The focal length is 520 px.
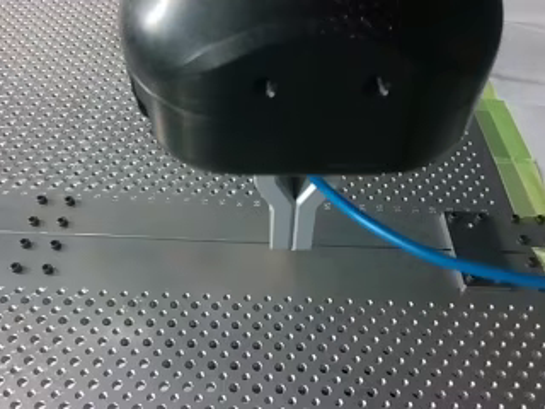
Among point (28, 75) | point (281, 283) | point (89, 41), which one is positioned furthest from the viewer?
point (89, 41)

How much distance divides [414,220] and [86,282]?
1.171 ft

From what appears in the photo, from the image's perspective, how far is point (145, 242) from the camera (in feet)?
1.756

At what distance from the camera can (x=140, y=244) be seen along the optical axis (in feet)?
1.747

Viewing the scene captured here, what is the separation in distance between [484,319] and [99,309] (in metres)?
0.368

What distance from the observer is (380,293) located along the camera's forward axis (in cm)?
51.6

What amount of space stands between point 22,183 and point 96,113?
14.0 cm

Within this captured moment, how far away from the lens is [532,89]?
2.562 feet

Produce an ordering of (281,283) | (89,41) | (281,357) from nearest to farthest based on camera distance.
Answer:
(281,357) → (281,283) → (89,41)

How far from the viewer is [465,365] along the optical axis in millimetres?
473

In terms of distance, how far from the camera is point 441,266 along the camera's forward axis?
0.545 meters

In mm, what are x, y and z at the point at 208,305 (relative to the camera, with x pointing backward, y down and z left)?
(-491, 97, 61)

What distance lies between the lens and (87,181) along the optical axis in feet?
1.918

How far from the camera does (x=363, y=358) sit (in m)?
0.467

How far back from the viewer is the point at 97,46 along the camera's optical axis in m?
0.763

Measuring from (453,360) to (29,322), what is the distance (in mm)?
388

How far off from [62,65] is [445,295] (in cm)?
58.6

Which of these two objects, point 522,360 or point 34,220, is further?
point 34,220

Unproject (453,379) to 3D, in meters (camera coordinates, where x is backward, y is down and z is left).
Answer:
(-0.462, 0.155, -0.160)

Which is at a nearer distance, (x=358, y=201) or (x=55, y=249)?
(x=55, y=249)

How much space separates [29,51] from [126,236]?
37.8 centimetres

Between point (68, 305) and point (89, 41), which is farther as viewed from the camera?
point (89, 41)

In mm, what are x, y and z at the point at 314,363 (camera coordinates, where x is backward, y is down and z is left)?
(-460, 142, -37)
